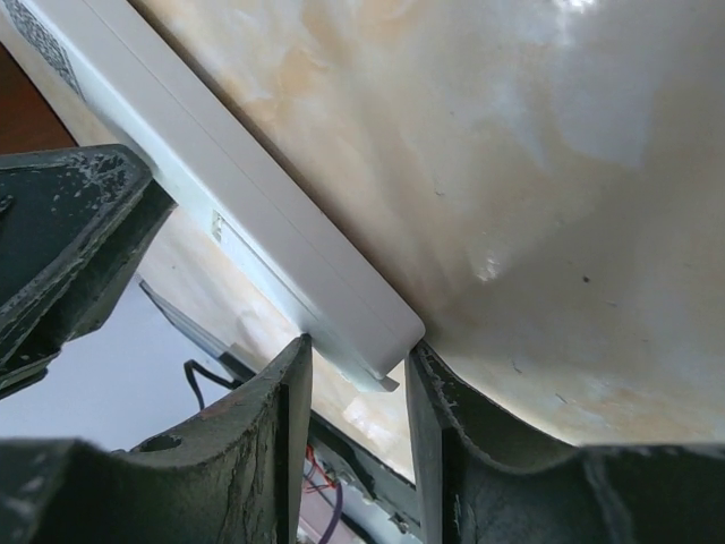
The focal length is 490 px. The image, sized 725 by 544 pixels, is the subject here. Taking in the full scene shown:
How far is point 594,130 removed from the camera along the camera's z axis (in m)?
0.063

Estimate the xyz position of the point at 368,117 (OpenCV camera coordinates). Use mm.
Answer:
(1, -29, 93)

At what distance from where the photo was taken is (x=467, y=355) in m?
0.131

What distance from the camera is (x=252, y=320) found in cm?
29.7

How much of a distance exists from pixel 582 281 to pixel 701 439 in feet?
0.126

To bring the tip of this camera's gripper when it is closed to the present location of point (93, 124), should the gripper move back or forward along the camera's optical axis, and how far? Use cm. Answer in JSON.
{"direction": "forward", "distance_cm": 10.1}

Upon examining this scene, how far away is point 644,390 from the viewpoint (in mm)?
89

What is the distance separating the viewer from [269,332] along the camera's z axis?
28.6 centimetres

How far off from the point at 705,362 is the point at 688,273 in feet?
0.059

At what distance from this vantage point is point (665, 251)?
0.067 m

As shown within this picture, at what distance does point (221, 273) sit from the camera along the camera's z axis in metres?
0.273

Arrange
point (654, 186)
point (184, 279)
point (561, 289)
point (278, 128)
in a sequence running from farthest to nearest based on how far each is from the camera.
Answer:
point (184, 279), point (278, 128), point (561, 289), point (654, 186)

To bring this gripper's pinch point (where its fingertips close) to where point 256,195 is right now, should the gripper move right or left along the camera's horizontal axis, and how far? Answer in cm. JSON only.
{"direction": "left", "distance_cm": 2.6}

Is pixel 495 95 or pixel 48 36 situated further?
pixel 48 36

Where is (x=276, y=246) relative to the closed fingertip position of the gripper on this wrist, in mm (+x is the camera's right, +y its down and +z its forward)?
(-20, -28, -26)

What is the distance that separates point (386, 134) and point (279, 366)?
58 millimetres

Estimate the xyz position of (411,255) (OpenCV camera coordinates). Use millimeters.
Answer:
(12, -4, 116)

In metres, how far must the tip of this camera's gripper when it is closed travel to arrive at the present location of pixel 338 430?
0.217

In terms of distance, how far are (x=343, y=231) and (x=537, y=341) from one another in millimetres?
58

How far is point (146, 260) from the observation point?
1.478 ft

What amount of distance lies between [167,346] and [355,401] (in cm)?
49.9

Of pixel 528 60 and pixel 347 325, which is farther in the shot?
pixel 347 325

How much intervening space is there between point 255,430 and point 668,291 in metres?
0.067

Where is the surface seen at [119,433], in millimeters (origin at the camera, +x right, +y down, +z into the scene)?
(-325, 216, 656)

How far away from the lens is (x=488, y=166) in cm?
8.0

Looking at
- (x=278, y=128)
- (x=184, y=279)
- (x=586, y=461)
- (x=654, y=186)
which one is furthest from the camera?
(x=184, y=279)

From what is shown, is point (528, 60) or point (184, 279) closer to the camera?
point (528, 60)
